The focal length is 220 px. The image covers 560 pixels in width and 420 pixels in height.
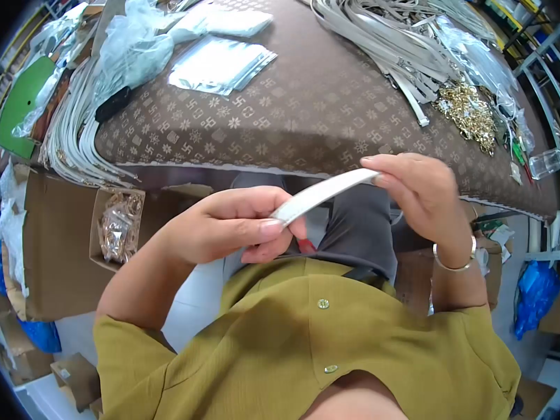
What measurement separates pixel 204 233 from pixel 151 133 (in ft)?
1.037

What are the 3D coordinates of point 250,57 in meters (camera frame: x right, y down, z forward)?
(-0.065, -0.309, 0.355)

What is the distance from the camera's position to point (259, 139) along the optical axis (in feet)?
1.105

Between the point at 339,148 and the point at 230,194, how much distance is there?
237mm

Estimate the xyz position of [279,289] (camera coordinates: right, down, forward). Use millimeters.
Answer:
(-2, 99, 257)

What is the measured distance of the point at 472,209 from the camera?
693mm

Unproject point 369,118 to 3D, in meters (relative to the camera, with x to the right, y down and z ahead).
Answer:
(0.154, -0.162, 0.328)

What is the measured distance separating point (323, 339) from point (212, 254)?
0.149m

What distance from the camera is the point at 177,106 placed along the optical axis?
0.345 metres

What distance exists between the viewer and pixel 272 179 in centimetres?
46.9

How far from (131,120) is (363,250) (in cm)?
56.7

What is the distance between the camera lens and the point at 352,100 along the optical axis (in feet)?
1.095

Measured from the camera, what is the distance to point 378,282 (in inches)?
15.53

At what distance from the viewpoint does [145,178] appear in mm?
1616

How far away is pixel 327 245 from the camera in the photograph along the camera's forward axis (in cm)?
49.0

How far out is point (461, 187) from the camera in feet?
1.108

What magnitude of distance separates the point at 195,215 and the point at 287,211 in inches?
2.72

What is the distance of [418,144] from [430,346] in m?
0.327
